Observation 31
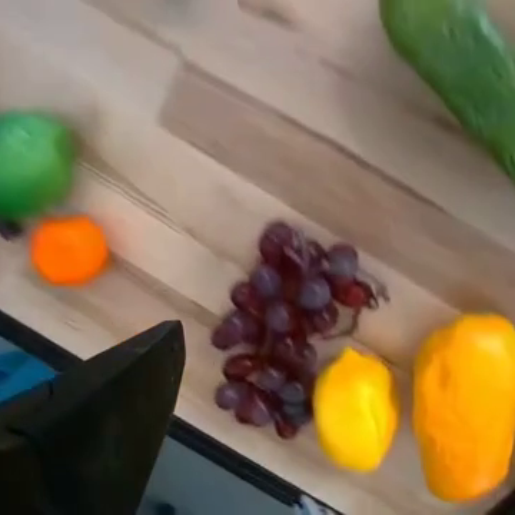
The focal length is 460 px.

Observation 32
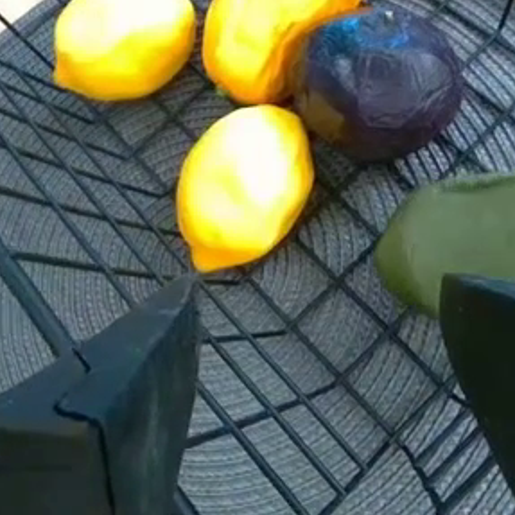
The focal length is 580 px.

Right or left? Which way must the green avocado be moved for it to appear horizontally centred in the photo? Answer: left
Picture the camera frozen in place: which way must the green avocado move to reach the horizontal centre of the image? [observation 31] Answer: right
